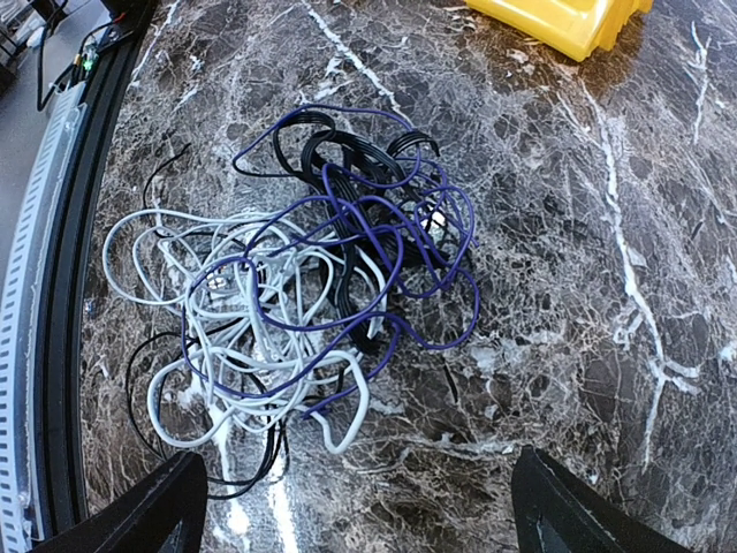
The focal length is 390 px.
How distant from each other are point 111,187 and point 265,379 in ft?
0.676

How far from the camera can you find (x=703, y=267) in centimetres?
15.5

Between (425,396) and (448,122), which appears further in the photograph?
(448,122)

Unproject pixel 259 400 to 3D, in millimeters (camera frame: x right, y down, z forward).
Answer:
(-41, 51, 156)

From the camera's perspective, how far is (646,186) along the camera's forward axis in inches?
6.97

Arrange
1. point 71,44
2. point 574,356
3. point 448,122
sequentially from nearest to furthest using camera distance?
point 574,356 < point 448,122 < point 71,44

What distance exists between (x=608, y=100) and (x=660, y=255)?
108mm

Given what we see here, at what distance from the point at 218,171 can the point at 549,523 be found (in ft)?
0.819

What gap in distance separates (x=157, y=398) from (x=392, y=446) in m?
0.126

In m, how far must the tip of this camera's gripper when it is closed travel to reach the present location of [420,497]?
0.079

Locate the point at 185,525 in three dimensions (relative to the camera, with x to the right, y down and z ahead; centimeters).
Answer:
(-4.3, 6.3, 8.0)

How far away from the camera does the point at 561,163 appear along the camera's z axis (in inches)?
7.59

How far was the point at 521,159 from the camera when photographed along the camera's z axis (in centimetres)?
19.8

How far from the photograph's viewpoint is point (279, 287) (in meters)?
0.184

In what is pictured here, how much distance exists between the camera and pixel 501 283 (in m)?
0.178

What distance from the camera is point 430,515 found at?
0.490 ft

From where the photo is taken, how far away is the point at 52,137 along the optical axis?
31.8 centimetres

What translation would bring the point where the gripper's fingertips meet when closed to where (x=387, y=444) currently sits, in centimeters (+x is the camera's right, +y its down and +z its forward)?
(1.3, 2.2, 7.1)

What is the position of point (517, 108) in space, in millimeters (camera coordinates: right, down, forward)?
(96, -101, 210)

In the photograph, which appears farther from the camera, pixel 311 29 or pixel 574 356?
pixel 311 29

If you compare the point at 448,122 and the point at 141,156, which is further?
the point at 141,156

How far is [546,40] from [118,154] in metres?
0.328

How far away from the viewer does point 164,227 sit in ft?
0.767

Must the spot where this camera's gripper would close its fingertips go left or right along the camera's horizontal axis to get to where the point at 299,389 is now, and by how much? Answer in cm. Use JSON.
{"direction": "left", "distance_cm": 2.4}

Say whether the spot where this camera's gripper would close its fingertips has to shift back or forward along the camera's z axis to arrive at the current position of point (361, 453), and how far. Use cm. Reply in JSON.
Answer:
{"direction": "forward", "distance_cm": 7.2}

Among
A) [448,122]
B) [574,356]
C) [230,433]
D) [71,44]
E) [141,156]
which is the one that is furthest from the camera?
[71,44]

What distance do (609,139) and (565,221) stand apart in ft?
0.225
